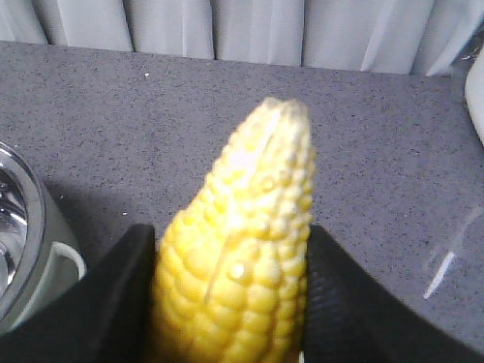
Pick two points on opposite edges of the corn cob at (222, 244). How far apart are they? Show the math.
Real span ≈ 3.2 cm
Edges: (163, 238), (304, 253)
Apparent span = √((304 - 163)² + (253 - 238)²) = 142 px
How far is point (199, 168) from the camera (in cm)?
58.1
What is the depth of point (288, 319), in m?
0.101
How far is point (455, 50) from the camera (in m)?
0.649
